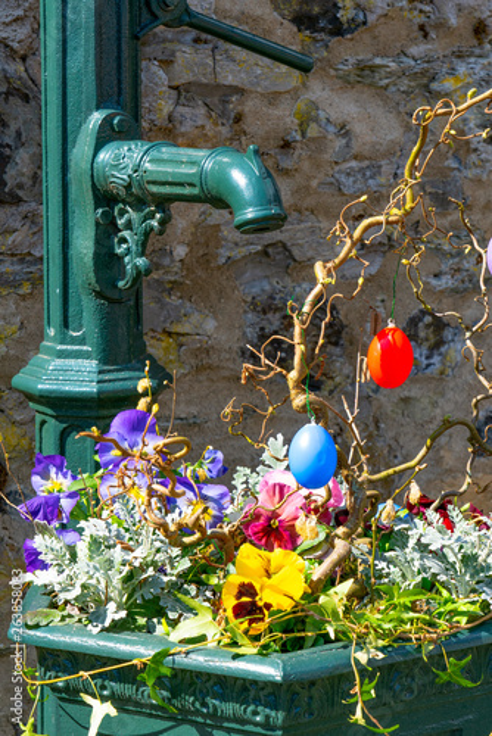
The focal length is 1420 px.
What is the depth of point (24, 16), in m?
1.718
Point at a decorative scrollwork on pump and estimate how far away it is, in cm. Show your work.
Location: (137, 239)
Endpoints: (124, 290), (143, 202)
Apparent span = sqrt((143 - 124)^2 + (290 - 202)^2) = 90 px
True span ≈ 8.7 cm
Depth = focal length * true span / apparent span = 1420 * 8.7 / 90 = 137.3 cm
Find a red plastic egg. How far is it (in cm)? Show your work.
Location: (389, 358)
Endpoints: (388, 387), (392, 327)
Apparent span = sqrt((392 - 388)^2 + (387 - 327)^2) = 60 px
True span ≈ 5.5 cm
Depth = focal length * true span / apparent span = 1420 * 5.5 / 60 = 130.2 cm
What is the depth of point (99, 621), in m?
1.215
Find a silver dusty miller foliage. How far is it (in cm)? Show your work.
Location: (109, 567)
Endpoints: (28, 573), (186, 567)
Apparent span = sqrt((186 - 28)^2 + (573 - 567)^2) = 158 px
True span ≈ 13.9 cm
Depth = focal length * true span / apparent span = 1420 * 13.9 / 158 = 124.9 cm
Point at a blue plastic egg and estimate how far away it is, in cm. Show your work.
Location: (313, 457)
Endpoints: (313, 424), (313, 487)
Apparent span = 487 - 424 = 63 px
True span ≈ 5.3 cm
Depth = focal length * true span / apparent span = 1420 * 5.3 / 63 = 119.5 cm
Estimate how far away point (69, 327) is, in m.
1.424
